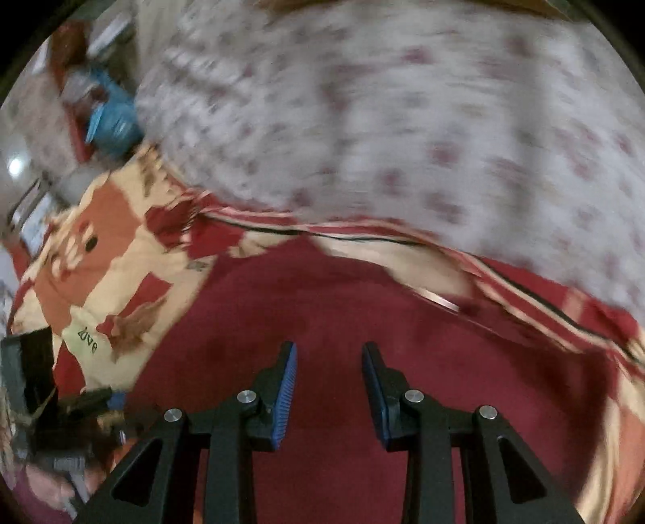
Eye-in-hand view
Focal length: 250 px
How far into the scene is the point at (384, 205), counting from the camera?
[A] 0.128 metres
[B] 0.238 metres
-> B
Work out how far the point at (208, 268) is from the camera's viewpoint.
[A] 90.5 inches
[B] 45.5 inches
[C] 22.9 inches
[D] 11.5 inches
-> D
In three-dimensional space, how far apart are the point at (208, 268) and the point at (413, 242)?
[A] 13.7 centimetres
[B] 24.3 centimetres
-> B
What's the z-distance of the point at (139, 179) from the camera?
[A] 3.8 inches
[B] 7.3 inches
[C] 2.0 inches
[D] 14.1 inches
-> D
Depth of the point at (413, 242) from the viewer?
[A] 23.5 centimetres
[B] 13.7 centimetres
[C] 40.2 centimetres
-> A
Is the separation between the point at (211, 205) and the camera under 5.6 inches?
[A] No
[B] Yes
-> A
